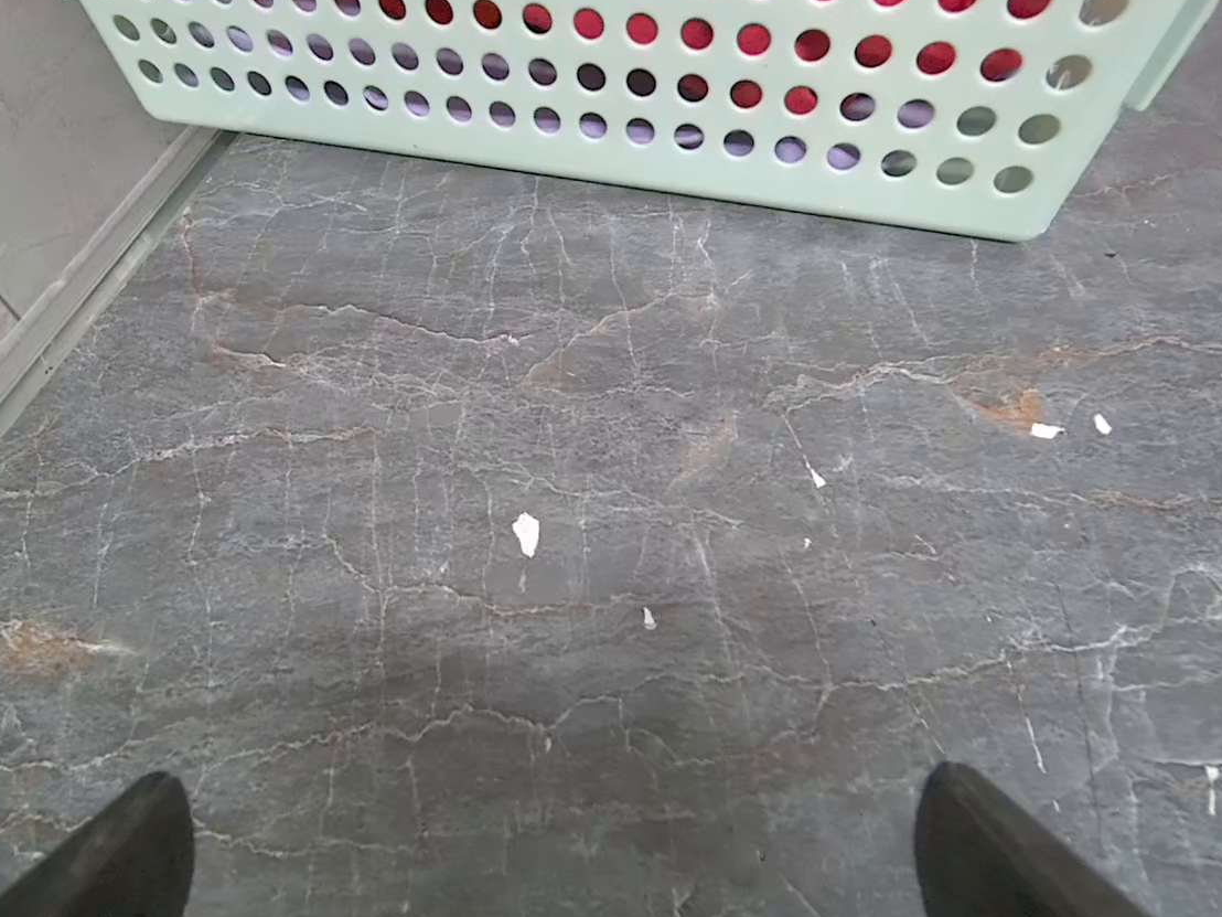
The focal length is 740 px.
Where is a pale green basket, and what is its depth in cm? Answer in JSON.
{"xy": [309, 42], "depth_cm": 23.6}
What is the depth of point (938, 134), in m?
0.198
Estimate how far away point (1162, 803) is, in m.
0.138
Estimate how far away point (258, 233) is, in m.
0.251
